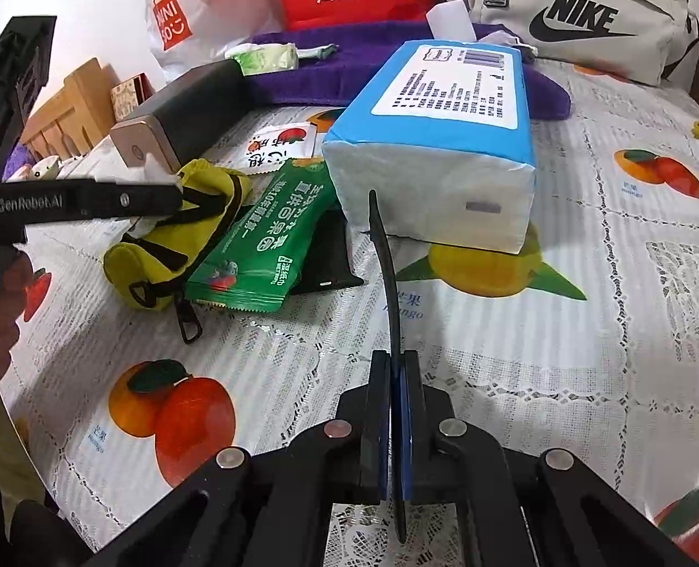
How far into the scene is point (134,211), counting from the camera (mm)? It's 152 millimetres away.
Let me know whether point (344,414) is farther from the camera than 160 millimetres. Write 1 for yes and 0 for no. 0
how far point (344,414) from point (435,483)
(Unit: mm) roughly 32 millimetres
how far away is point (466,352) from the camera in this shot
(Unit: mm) I'd say 126 millimetres.
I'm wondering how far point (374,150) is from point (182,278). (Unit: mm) Approximately 107 millimetres.
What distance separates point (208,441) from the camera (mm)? 124 millimetres, roughly.
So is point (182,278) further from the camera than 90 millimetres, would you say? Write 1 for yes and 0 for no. 1
